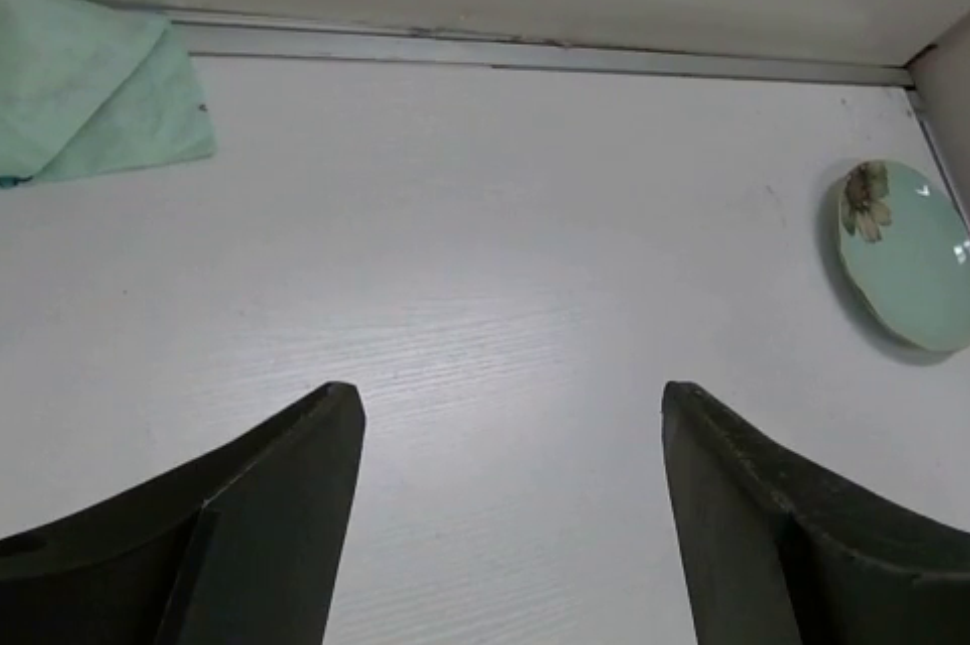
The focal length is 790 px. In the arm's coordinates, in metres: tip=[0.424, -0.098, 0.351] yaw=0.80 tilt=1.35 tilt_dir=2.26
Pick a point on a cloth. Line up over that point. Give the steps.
Cloth: at (15, 85)
Where the gripper would land: (261, 574)
Offset right in the image ≈ -0.171 m
Offset up in the image ≈ 0.248 m
Image right, in the arm's axes = (cos(yaw), sin(yaw)) = (cos(0.80), sin(0.80)) = (0.697, 0.717)
Image up, in the arm's axes = (-sin(yaw), cos(yaw)) = (-0.717, 0.697)
Move = offset right * image right + offset up * image up = -0.171 * (0.697, 0.717) + 0.248 * (-0.717, 0.697) = (-0.297, 0.050) m
Goal = tip + move = (0.424, -0.098) + (-0.297, 0.050) = (0.127, -0.048) m
Distance to move = sqrt((-0.297)^2 + 0.050^2) = 0.301 m
Lined up already (within 0.02 m)? 0.301 >= 0.02, so no
